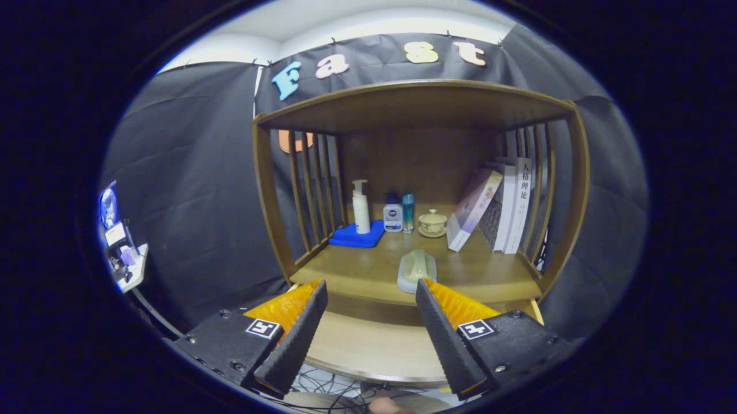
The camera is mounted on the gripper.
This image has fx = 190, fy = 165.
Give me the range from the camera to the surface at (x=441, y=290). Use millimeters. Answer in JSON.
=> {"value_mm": 118}
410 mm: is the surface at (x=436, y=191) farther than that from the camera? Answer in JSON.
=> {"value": true}
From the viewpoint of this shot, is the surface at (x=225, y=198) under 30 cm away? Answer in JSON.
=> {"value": false}
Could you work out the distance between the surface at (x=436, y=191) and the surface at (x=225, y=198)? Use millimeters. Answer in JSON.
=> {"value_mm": 1068}
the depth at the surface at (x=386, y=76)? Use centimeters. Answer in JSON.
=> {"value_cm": 78.6}
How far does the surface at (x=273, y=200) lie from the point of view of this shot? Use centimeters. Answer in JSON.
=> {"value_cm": 32.9}
